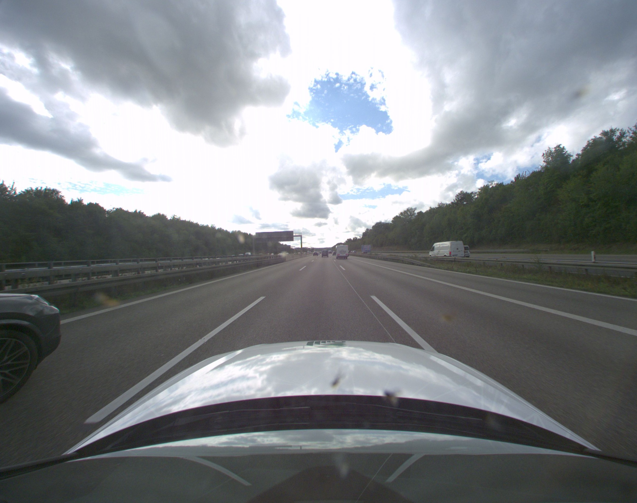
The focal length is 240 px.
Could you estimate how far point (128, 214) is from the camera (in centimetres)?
7202

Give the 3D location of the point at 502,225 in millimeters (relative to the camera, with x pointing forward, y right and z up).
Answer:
(44720, 33651, 4584)

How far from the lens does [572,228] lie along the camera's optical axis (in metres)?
32.5

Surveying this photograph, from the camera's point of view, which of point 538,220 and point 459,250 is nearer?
point 459,250

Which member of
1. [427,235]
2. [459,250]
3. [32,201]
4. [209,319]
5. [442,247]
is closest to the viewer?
[209,319]

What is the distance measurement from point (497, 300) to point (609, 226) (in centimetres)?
3798

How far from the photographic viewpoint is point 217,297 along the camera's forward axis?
8.23 metres

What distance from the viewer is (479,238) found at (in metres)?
50.5

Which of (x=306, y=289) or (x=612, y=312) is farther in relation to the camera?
(x=306, y=289)

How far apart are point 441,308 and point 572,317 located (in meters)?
2.55

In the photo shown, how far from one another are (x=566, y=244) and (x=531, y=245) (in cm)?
519

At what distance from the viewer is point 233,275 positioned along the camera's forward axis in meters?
16.1

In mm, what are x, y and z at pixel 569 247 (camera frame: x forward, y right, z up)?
(33067, 34223, 342)

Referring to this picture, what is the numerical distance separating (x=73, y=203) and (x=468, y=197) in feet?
324

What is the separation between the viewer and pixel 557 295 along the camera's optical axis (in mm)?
7592

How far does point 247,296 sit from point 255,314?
270cm

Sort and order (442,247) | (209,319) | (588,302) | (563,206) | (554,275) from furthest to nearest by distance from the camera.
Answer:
(563,206) → (442,247) → (554,275) → (588,302) → (209,319)

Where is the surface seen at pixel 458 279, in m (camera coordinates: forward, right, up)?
(12.04, 6.86, -1.48)

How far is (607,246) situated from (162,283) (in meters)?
45.7

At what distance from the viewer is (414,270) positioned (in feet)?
60.4

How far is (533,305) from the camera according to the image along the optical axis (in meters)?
6.35

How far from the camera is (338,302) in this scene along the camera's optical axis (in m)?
7.13

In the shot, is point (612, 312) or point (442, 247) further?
point (442, 247)
